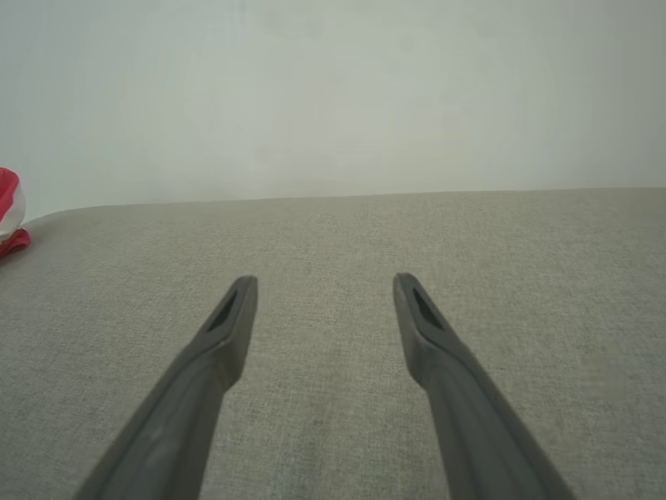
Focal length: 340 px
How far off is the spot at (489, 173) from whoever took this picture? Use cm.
54.1 centimetres
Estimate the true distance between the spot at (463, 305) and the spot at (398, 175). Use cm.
38.3 centimetres
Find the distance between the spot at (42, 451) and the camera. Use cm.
19.4 centimetres
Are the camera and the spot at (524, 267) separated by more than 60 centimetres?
no
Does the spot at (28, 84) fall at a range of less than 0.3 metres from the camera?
no
